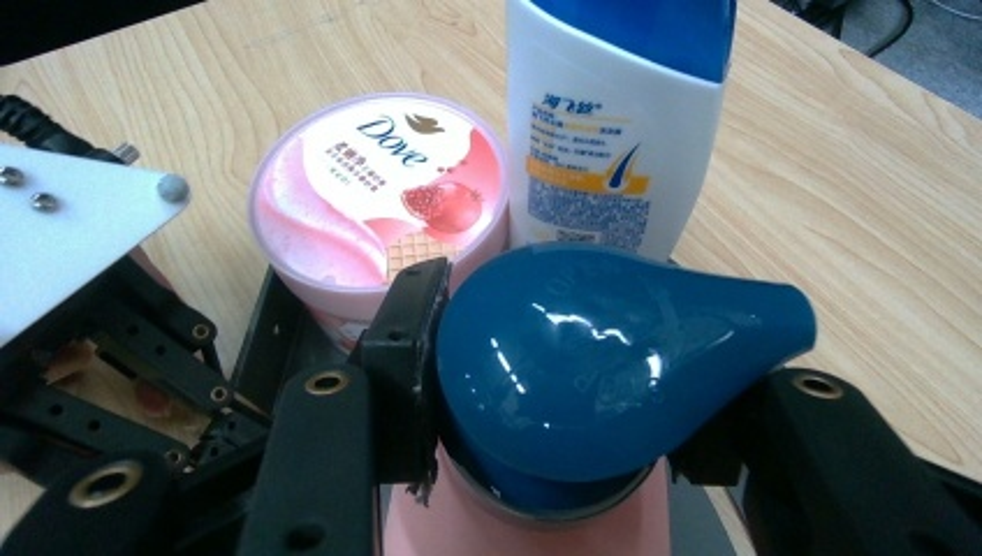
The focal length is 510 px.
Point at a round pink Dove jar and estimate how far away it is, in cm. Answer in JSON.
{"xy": [380, 193], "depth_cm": 18.0}
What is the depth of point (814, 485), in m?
0.056
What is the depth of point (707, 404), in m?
0.068
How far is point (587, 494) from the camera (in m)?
0.075
